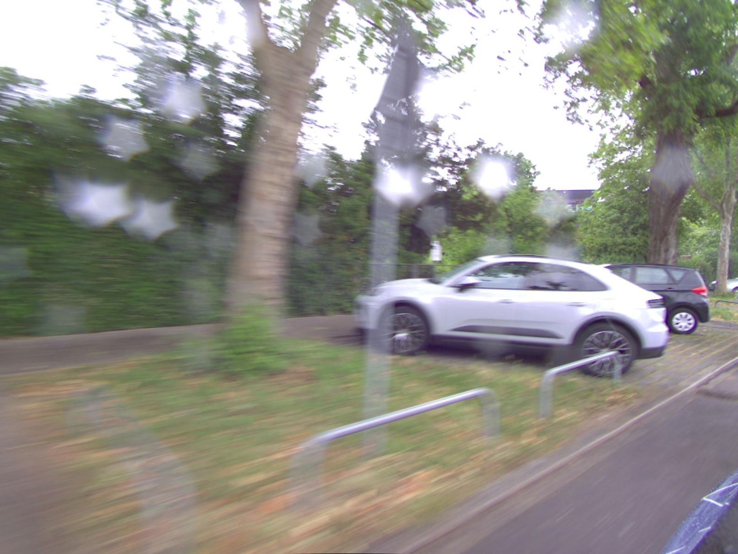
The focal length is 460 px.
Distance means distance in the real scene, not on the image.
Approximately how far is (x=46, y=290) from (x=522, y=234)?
18468mm

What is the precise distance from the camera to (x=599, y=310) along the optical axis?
6.58 meters

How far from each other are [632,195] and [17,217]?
26.9 m

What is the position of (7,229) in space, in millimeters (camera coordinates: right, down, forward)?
(-5372, -677, 6565)

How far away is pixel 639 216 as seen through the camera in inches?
987

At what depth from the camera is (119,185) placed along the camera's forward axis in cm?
954

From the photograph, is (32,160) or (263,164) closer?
(263,164)

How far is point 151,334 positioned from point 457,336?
4.98 metres

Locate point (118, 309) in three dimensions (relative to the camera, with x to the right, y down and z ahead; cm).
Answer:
(-444, 55, 796)

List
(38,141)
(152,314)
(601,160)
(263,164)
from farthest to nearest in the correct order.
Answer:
(601,160)
(152,314)
(38,141)
(263,164)

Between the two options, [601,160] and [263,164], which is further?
[601,160]

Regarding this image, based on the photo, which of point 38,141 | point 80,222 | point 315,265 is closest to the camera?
point 38,141

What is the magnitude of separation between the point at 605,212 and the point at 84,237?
26.9 meters

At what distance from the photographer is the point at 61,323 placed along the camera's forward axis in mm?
7280

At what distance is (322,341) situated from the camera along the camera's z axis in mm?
6973

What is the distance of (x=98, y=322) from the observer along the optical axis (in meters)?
7.67

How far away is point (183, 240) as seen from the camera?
8.60 m

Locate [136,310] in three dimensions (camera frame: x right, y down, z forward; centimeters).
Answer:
(-415, 57, 801)

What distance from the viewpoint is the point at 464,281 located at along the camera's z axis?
6900 mm

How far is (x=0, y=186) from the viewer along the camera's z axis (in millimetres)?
6713

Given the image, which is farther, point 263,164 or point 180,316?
point 180,316

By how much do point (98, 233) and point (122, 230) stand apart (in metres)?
0.39

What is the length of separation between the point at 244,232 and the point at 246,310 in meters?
0.93
